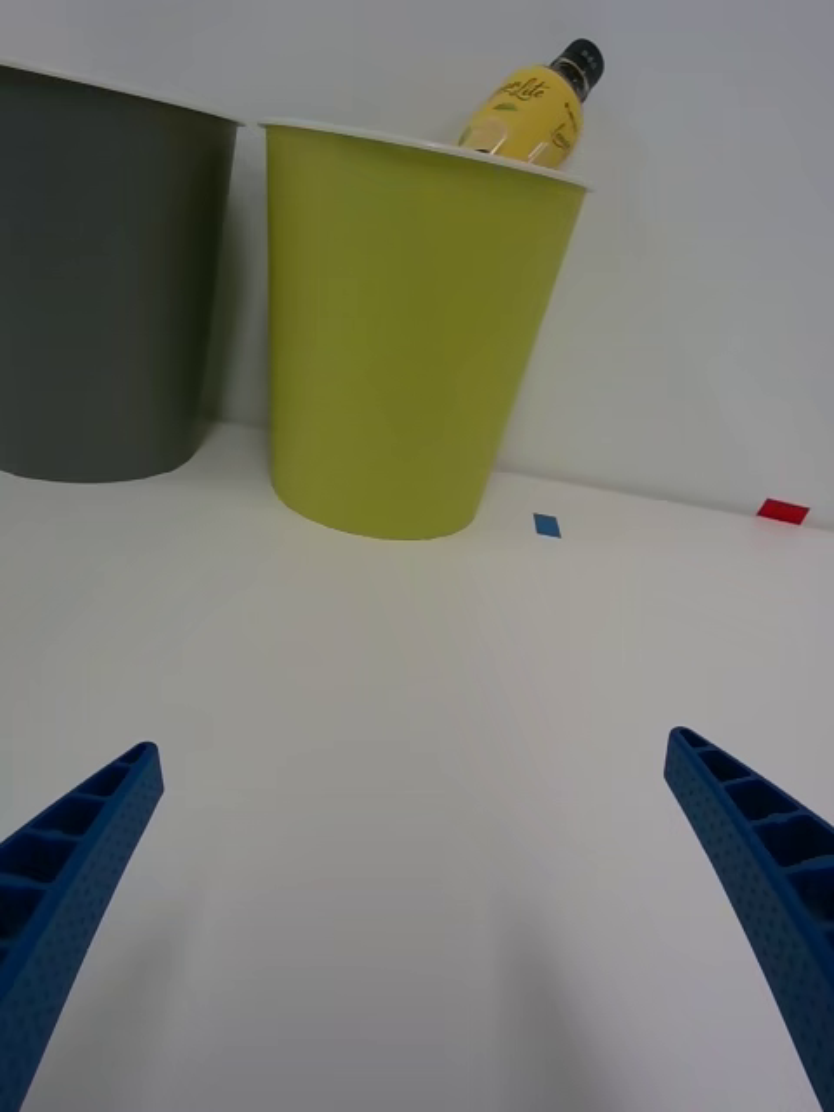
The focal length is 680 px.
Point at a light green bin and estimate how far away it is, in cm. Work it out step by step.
Location: (403, 318)
Edges: (361, 532), (427, 145)
Apparent size = sqrt((427 - 361)**2 + (532 - 145)**2) = 393 px
Actual size ~ 22.7 cm
Depth = focal length * actual size / apparent size = 680 * 22.7 / 393 = 39.3 cm
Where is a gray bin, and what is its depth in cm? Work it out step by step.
Location: (112, 237)
Edges: (119, 92), (119, 478)
Apparent size = 478 - 92 = 386 px
Actual size ~ 22.4 cm
Depth = focal length * actual size / apparent size = 680 * 22.4 / 386 = 39.5 cm
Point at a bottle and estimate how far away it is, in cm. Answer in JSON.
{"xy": [534, 113], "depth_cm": 42.3}
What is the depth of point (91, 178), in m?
0.36
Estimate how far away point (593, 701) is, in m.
0.34
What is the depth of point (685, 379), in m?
0.57
